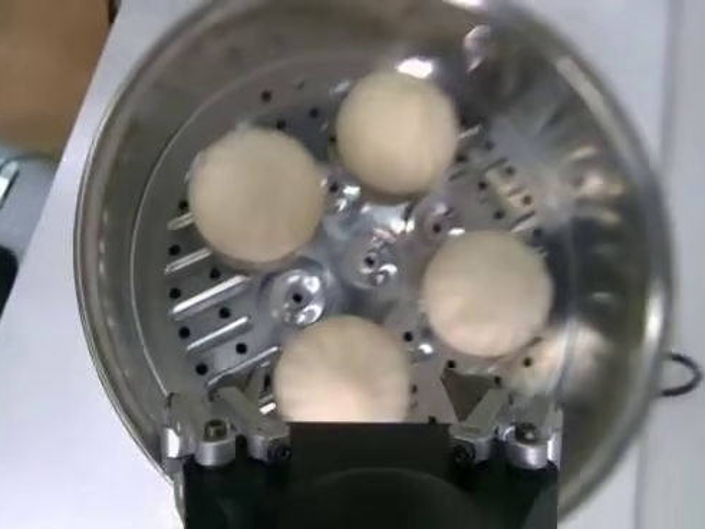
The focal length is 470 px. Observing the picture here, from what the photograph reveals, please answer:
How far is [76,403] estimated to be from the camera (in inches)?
14.58

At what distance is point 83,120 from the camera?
0.418 m

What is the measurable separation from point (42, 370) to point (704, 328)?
62.6 centimetres

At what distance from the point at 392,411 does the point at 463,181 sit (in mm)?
153

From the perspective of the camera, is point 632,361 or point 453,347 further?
point 453,347

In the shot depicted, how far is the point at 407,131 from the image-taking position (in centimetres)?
26.4

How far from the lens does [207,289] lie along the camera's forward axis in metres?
0.267

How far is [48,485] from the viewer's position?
35.5 cm

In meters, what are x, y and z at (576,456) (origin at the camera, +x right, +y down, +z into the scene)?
(0.103, 0.088, 0.219)

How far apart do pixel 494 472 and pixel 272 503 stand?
67 mm

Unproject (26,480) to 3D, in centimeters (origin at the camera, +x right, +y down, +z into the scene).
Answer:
(-25.5, 16.9, 35.3)

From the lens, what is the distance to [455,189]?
304 mm

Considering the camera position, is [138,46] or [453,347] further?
[138,46]

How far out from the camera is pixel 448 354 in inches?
11.04

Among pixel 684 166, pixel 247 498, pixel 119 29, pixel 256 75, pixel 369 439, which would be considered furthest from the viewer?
pixel 684 166

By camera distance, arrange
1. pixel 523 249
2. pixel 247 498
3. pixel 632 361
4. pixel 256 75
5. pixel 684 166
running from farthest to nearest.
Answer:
pixel 684 166 → pixel 256 75 → pixel 523 249 → pixel 632 361 → pixel 247 498

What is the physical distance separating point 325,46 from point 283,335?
7.17 inches

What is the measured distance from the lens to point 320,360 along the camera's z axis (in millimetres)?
231

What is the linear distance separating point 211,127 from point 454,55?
15.8 cm

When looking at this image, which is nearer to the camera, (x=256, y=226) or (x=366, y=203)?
(x=256, y=226)

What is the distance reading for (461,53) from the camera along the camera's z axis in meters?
0.295

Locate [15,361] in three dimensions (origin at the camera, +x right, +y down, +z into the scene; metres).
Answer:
(-0.275, 0.079, 0.367)

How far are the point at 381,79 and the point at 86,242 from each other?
0.179 meters
